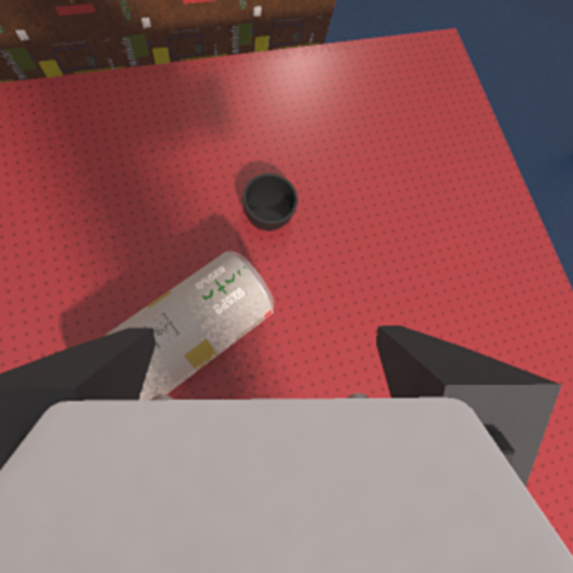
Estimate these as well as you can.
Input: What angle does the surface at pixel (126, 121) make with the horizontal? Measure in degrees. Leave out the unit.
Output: 0
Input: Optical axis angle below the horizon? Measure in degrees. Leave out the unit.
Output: 73
